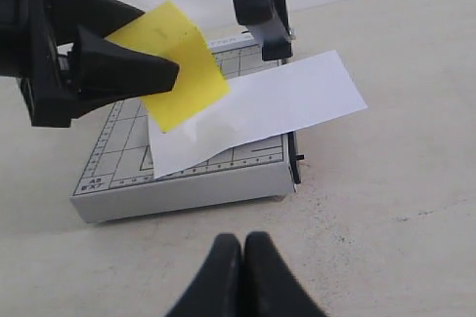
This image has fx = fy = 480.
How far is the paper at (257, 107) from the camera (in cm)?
40.0
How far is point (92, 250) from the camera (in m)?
0.388
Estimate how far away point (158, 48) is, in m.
0.315
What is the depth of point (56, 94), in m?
0.260
